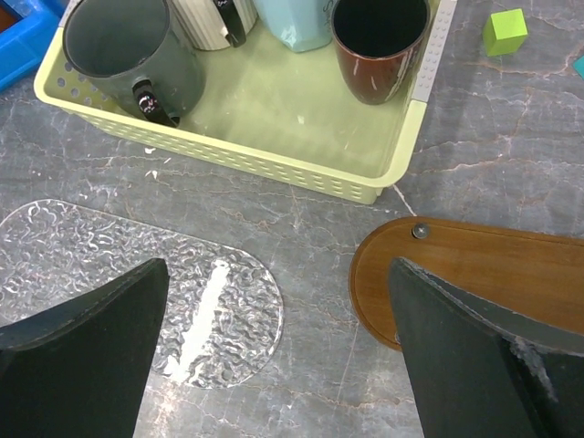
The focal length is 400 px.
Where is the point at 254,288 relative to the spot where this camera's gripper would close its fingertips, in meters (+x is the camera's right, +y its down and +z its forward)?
(-0.026, 0.041, 0.181)

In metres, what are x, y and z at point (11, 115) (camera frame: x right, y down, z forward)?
(-0.296, -0.109, 0.404)

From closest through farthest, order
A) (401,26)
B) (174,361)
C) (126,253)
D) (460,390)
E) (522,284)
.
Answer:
(460,390) → (522,284) → (401,26) → (174,361) → (126,253)

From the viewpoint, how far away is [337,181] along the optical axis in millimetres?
284

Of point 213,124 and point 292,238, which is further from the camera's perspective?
point 213,124

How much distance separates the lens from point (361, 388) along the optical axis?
30.4cm

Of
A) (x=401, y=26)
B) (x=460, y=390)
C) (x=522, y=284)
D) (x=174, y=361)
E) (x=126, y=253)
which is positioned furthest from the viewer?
(x=126, y=253)

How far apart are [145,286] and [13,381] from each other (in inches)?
2.37

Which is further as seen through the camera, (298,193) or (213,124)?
(213,124)

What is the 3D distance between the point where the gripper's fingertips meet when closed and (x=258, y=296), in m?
0.186

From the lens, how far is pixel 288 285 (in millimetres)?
328

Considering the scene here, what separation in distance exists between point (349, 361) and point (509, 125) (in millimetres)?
235

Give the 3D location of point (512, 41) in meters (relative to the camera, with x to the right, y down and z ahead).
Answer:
(0.182, -0.147, 0.329)

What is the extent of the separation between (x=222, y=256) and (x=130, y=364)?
0.752ft

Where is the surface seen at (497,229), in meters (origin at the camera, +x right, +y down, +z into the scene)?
(0.150, 0.008, 0.290)

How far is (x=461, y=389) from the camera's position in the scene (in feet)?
0.296

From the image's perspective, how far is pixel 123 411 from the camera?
10.6 cm

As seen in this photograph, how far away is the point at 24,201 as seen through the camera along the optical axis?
381 millimetres

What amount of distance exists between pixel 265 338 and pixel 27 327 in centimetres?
25.3

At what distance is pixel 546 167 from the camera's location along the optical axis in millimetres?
322

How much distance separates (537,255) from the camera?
0.929 ft

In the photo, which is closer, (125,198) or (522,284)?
(522,284)

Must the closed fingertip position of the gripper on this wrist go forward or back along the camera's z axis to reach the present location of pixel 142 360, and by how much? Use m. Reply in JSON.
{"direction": "back", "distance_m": 0.029}

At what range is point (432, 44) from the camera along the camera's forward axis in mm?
267

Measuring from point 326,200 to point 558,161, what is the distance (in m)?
0.189

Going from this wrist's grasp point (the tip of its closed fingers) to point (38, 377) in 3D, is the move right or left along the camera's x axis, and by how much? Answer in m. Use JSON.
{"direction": "left", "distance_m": 0.040}

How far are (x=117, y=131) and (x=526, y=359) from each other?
0.365 meters
